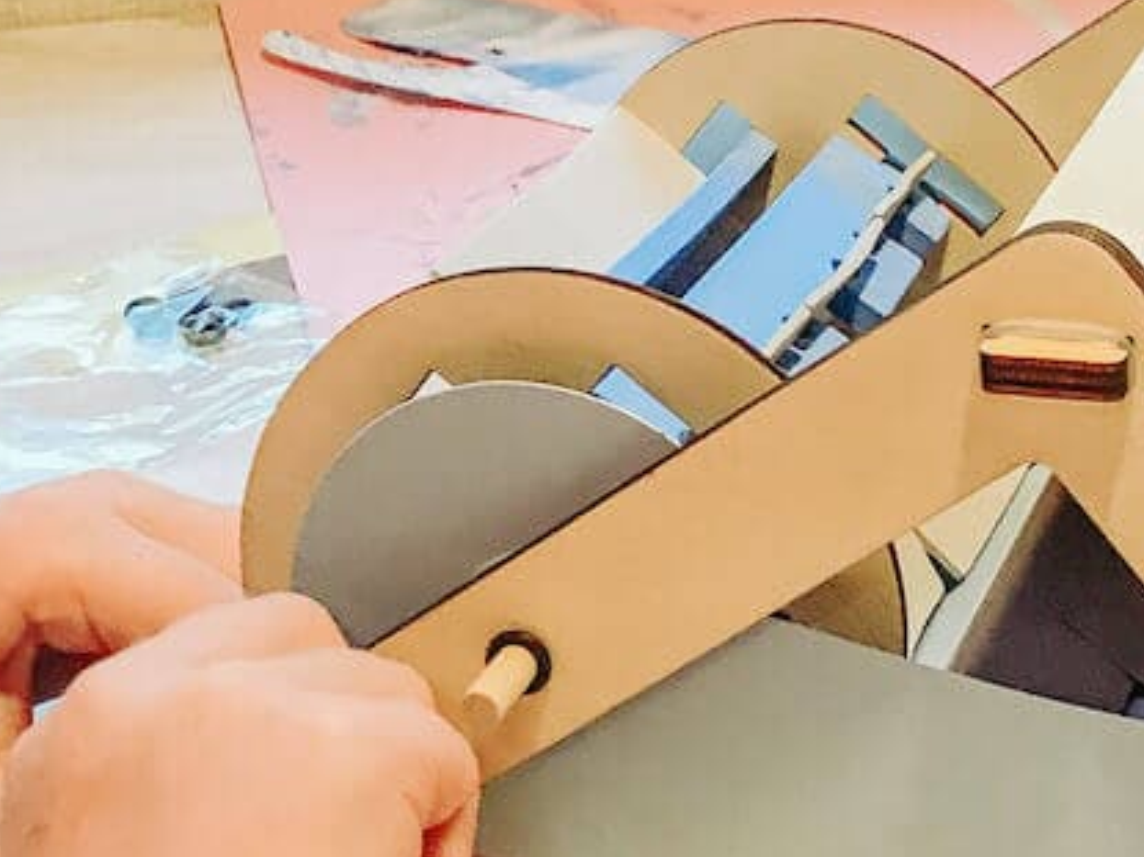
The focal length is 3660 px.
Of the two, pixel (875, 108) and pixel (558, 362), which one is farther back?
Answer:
pixel (875, 108)
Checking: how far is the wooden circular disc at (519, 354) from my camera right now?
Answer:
around 21.8 inches
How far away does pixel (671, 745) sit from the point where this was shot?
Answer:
around 21.9 inches
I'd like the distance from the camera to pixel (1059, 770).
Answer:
around 21.4 inches
